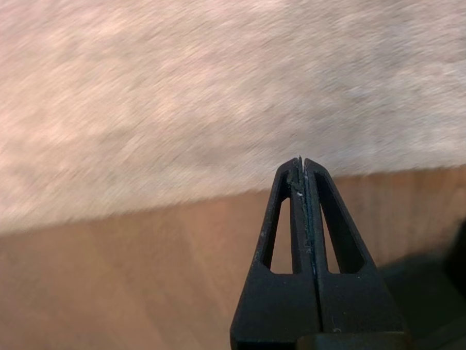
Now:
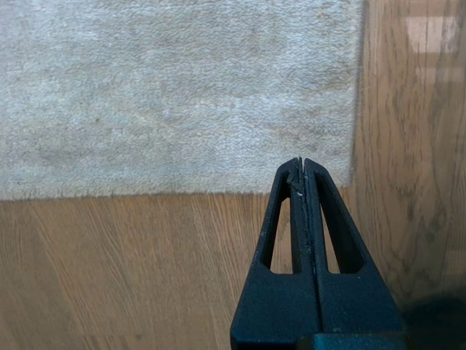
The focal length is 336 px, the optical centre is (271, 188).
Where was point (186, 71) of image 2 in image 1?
[390, 36]
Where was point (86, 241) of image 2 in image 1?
[240, 234]
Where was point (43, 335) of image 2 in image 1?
[187, 321]
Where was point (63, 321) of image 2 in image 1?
[208, 307]
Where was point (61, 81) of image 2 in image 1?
[232, 65]
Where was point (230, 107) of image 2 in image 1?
[437, 74]
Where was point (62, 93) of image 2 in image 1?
[231, 80]
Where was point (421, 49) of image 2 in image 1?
out of view
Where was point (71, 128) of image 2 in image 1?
[239, 120]
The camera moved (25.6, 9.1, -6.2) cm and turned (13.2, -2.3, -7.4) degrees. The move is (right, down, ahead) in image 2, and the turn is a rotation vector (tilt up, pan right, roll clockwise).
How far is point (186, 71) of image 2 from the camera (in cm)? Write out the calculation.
In image 1: (390, 36)
Lens distortion: small
With the camera's turn undone = (390, 36) rotated by (-13.2, 2.3, 7.4) degrees = (410, 136)
Disparity in x = 410 - 186 = 224 px
Pixels from centre = 410 - 271 = 139 px
Depth = (focal length * move right - pixels from centre * move ahead) / disparity = (336 * 25.6 - 139 * (-6.2)) / 224 = (8601.6 - (-861.8)) / 224 = 9463.4 / 224 = 42.2 cm
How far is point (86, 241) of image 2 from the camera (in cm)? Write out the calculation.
In image 1: (240, 234)
Lens distortion: small
With the camera's turn undone = (240, 234) rotated by (-13.2, 2.3, 7.4) degrees = (241, 313)
Disparity in x = 241 - 86 = 155 px
Pixels from centre = 241 - 271 = -30 px
Depth = (focal length * move right - pixels from centre * move ahead) / disparity = (336 * 25.6 - (-30) * (-6.2)) / 155 = (8601.6 - 186) / 155 = 8415.6 / 155 = 54.3 cm
